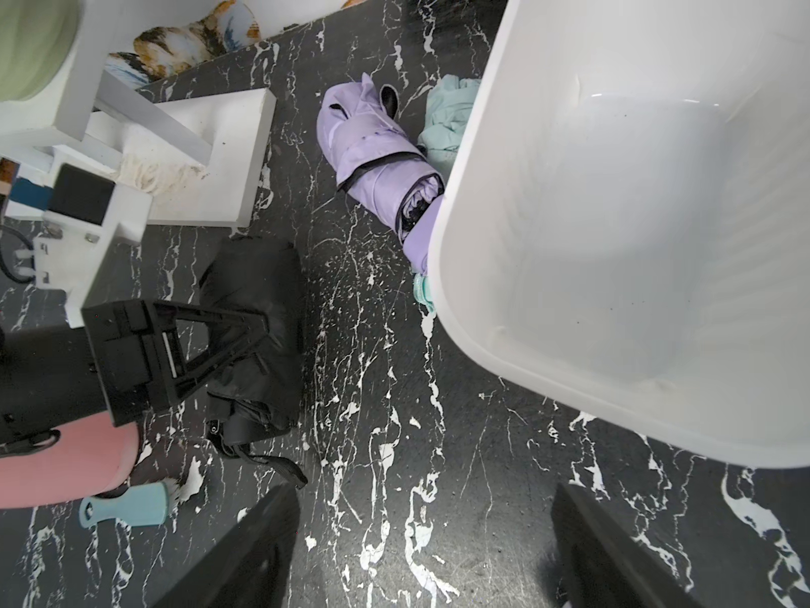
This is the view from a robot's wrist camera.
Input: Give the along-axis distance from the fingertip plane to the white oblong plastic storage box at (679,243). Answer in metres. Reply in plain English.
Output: The gripper's remaining advance to be level with the white oblong plastic storage box at (679,243) is 0.177 m.
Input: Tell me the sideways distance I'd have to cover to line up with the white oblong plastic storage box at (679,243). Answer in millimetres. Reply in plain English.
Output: The horizontal offset in the image from the tool tip to the white oblong plastic storage box at (679,243) is 180 mm to the right.
